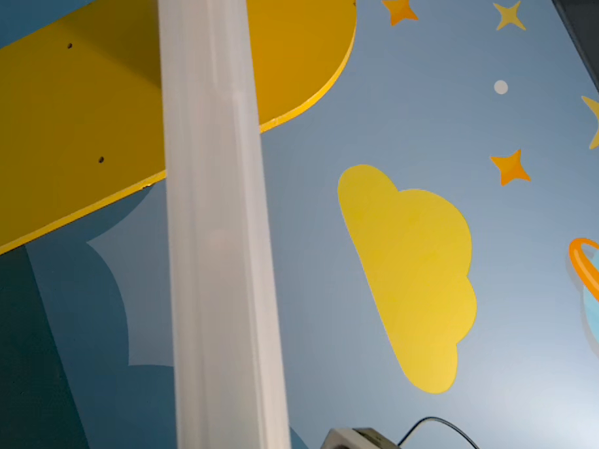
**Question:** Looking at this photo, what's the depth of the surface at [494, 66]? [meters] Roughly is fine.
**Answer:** 0.76 m.

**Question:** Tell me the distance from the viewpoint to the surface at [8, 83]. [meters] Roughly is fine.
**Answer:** Close to 0.42 m.

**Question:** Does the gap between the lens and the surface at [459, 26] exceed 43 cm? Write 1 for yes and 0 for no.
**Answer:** 1

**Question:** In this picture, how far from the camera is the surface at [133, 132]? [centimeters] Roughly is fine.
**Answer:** The camera is 40 cm from the surface at [133, 132].

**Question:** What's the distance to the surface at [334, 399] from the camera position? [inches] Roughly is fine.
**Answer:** It's about 28 in away.

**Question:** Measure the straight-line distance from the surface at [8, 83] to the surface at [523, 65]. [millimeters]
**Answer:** The distance is about 746 mm.

